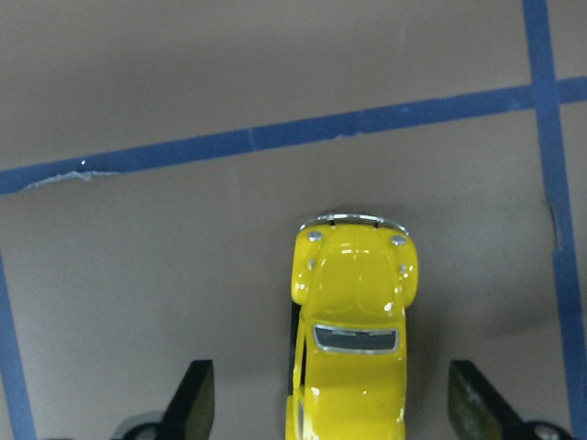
the car at pixel (355,260) L-R distance from jaws (inches; use signs: + is right) ... 0.4
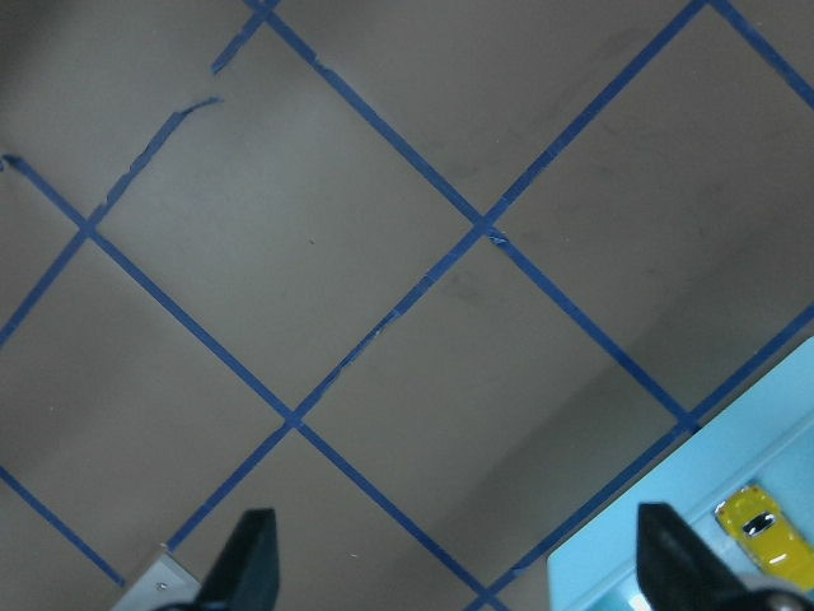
the car at pixel (751,516) L-R distance from jaws (inches; use signs: + is right) ... 10.3
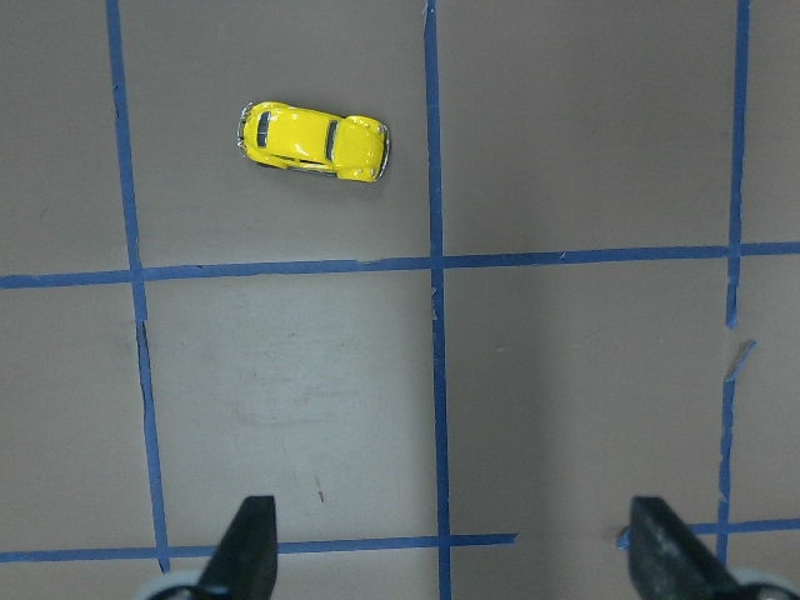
the car at pixel (281,136) L-R distance from jaws (inches; use signs: + is right) ... -4.1
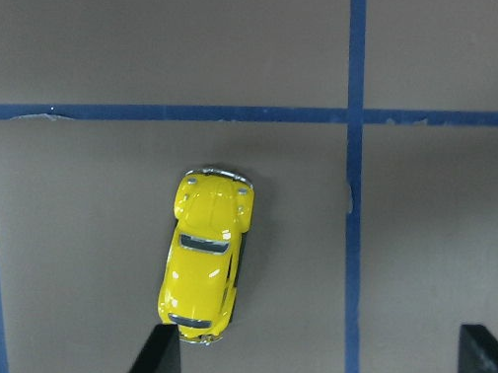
the car at pixel (213,205) L-R distance from jaws (inches; positive means right) ... -2.0
